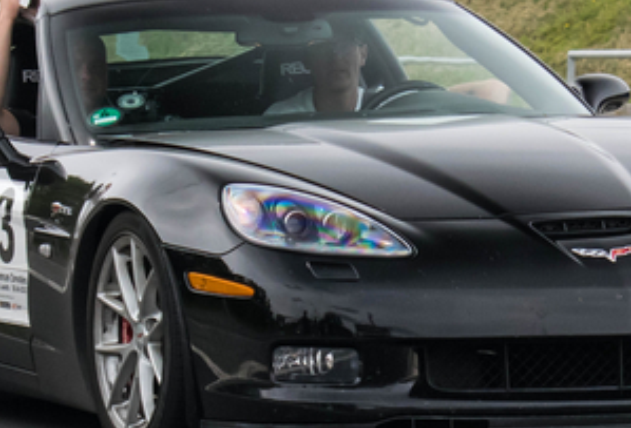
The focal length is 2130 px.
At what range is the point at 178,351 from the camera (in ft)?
17.5

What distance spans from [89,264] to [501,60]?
172cm

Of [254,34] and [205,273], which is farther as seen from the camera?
[254,34]

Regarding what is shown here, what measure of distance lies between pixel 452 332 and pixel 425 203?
350 mm

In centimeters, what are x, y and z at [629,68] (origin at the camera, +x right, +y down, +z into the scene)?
(313, -145, 2111)

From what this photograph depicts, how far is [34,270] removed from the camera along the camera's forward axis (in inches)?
236

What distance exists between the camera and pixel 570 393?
5.20m

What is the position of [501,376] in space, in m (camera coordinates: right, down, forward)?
(0.46, 0.40, 5.21)

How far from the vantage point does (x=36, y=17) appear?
6666 mm

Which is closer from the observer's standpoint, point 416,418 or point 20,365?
point 416,418

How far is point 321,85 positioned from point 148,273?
1.13 meters

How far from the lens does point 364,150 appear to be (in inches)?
219

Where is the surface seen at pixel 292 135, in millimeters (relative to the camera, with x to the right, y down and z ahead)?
(-63, -213, 5799)

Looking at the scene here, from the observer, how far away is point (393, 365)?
16.9ft

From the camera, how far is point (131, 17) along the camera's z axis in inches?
258

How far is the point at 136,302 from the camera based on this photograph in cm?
556

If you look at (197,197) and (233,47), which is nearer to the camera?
(197,197)

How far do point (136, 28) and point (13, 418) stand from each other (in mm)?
1271

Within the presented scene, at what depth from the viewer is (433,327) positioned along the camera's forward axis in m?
5.12

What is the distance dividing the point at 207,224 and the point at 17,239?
0.98m

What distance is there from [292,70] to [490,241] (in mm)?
1439
